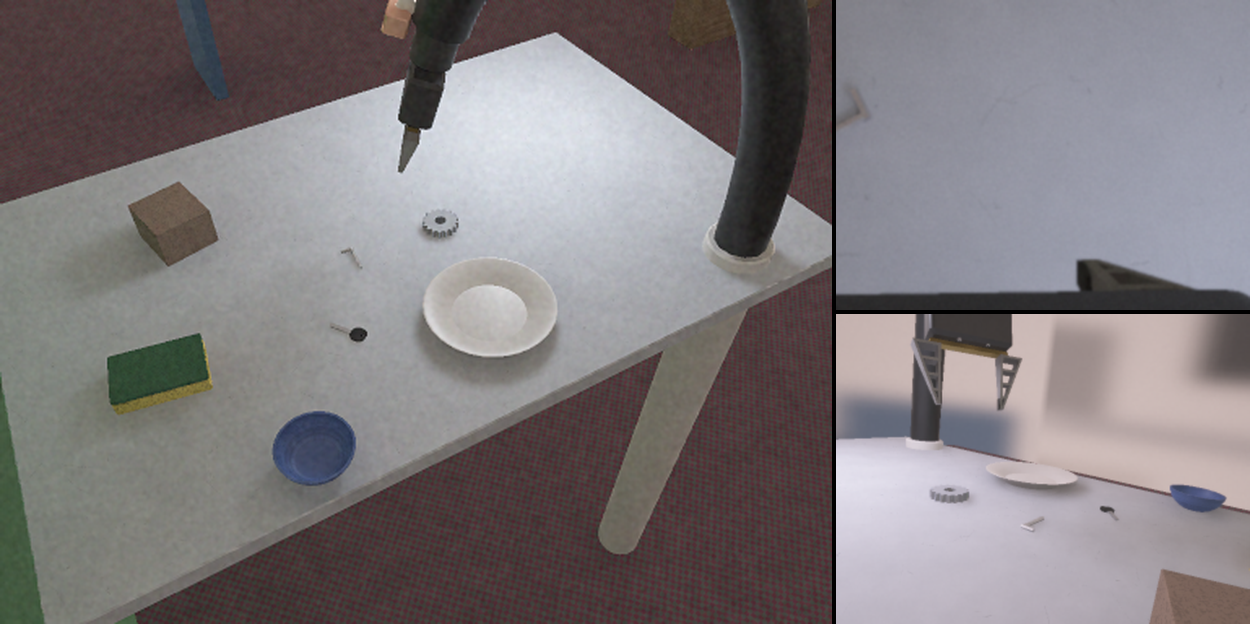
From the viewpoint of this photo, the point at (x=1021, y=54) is 12.2 inches away.
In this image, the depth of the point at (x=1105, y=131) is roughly 12.1 inches.
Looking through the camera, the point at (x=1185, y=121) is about 12.3 inches away.
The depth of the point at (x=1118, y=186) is 11.9 inches.
